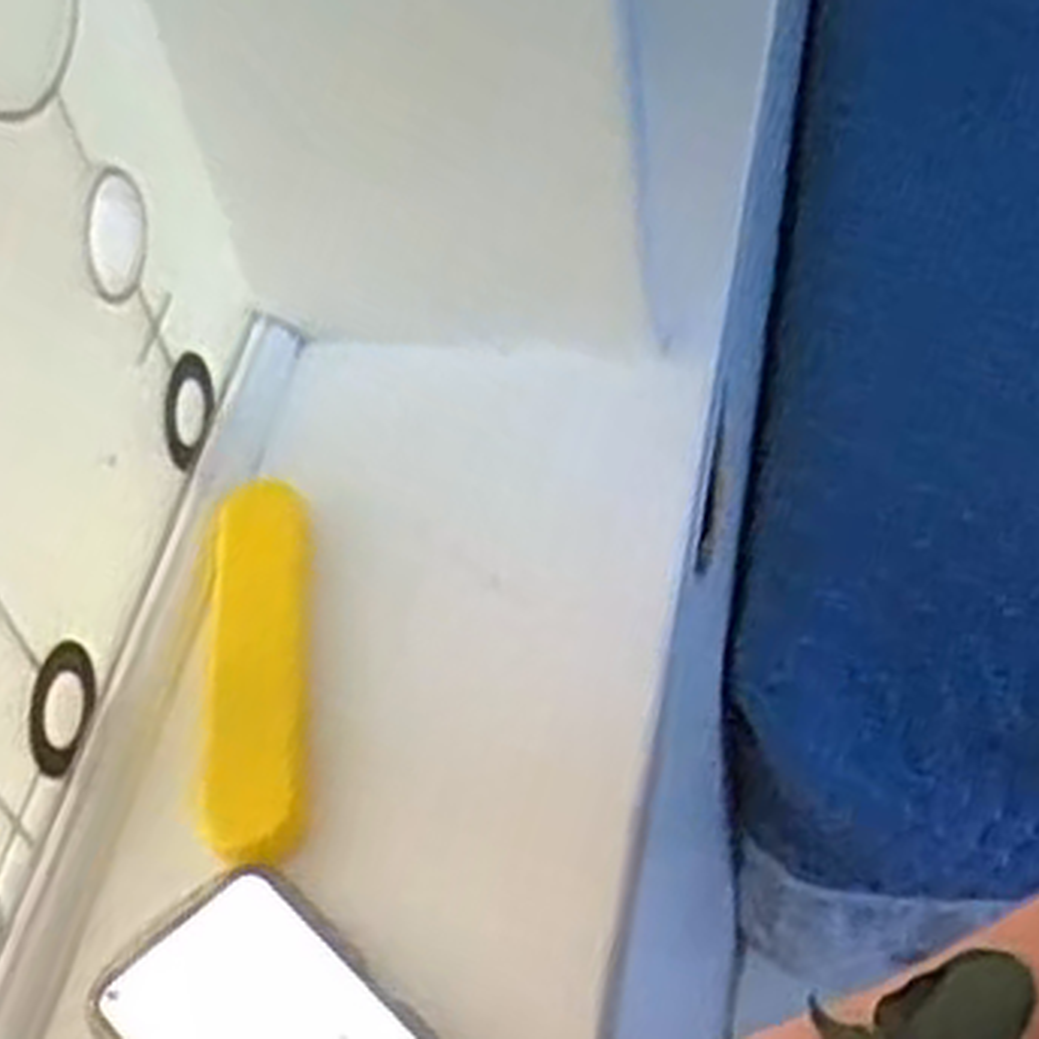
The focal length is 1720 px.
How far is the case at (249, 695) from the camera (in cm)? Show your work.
Opposite edges: (259, 479), (251, 863)
True span ≈ 15.5 cm
Span in pixels = √((259 - 251)² + (863 - 479)²) = 384 px
Depth = focal length × true span / span in pixels = 1720 × 15.5 / 384 = 69.4 cm
